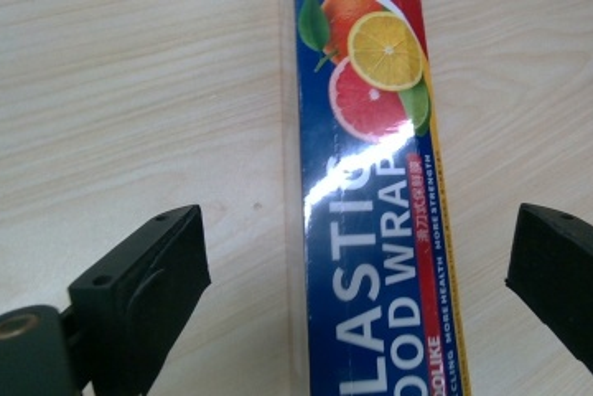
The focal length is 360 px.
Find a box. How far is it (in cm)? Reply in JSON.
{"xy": [378, 334], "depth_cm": 10.5}
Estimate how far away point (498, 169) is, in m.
0.190
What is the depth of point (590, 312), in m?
0.071
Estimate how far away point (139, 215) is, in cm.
14.7
